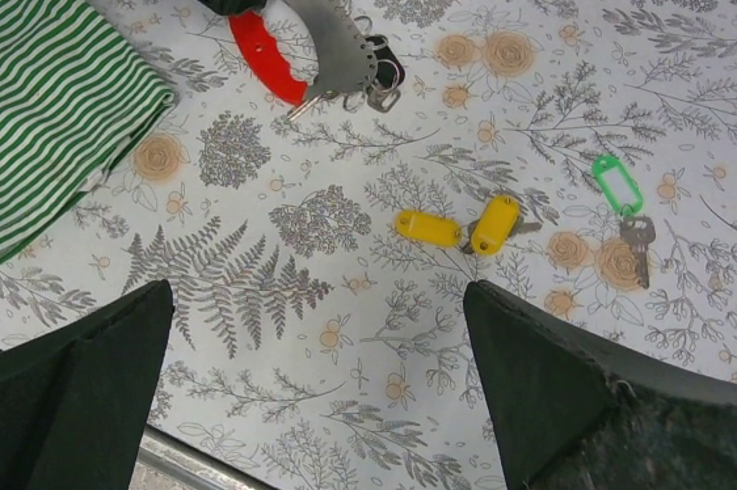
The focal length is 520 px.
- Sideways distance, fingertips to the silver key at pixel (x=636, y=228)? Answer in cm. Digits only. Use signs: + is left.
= -23.1
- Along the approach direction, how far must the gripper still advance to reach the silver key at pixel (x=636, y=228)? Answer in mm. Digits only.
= 159
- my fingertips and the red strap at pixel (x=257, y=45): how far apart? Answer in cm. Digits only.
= 31.7
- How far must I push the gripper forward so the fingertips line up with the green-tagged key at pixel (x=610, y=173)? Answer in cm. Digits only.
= 19.6
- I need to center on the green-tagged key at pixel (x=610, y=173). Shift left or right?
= right
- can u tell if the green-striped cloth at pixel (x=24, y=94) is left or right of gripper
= left
